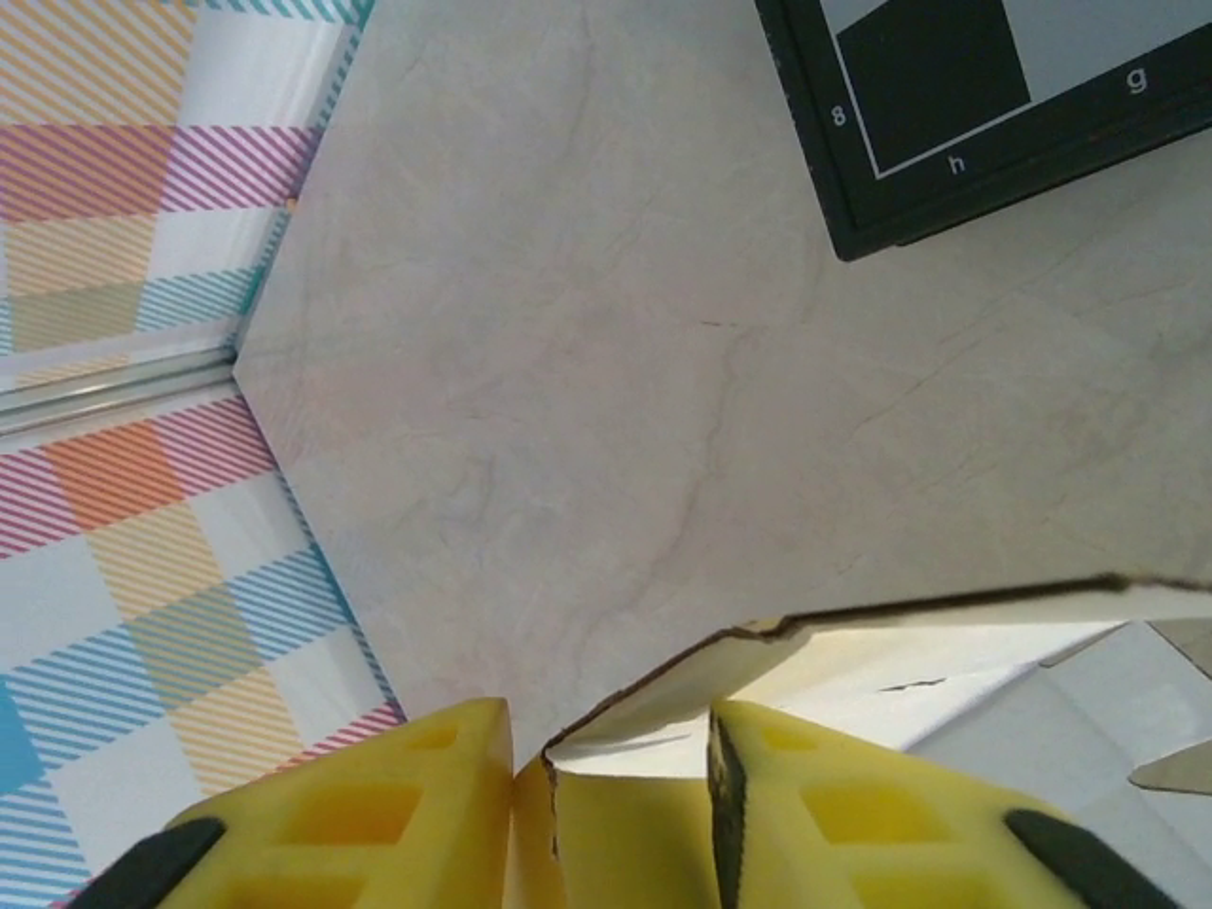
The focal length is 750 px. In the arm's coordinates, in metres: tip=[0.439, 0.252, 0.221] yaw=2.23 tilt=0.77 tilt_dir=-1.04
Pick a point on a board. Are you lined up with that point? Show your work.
Board: pixel (947, 97)
Spot straight below the gripper: (609, 737)
Gap right in the image ≈ -0.030 m (measured parallel to the ground, though from here the point appears right of the landing spot)
Gap up in the image ≈ 0.083 m
Image right, in the arm's axes = (cos(yaw), sin(yaw)) = (cos(2.23), sin(2.23)) = (-0.612, 0.790)
Image up, in the arm's axes = (-sin(yaw), cos(yaw)) = (-0.790, -0.612)
Move = gap right · image right + gap up · image up = -0.030 · (-0.612, 0.790) + 0.083 · (-0.790, -0.612) = (-0.047, -0.074) m
New position = tip + move = (0.439, 0.252) + (-0.047, -0.074) = (0.392, 0.178) m
Length of the move = √((-0.047)² + (-0.074)²) = 0.088 m
Lined up (within 0.02 m)? 0.088 ≥ 0.02, so no
